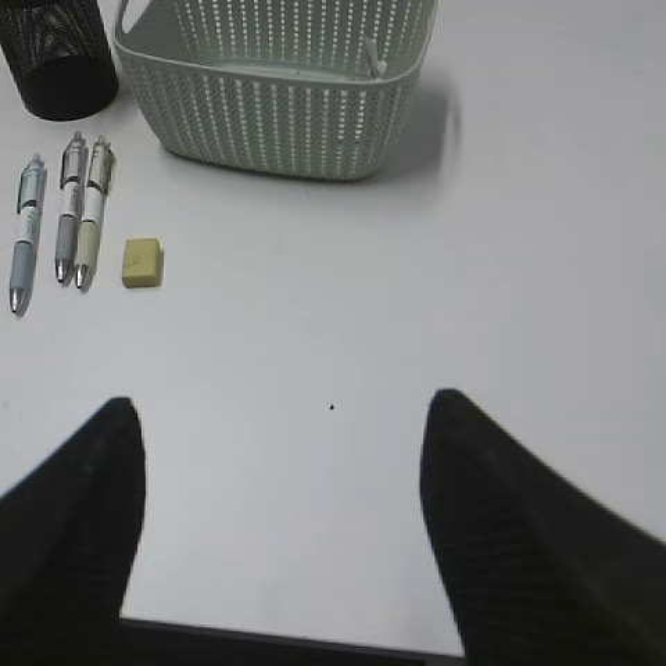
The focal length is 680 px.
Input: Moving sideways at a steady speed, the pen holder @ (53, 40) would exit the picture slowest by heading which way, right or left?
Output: Right
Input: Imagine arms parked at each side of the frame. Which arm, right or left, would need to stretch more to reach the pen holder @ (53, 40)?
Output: Right
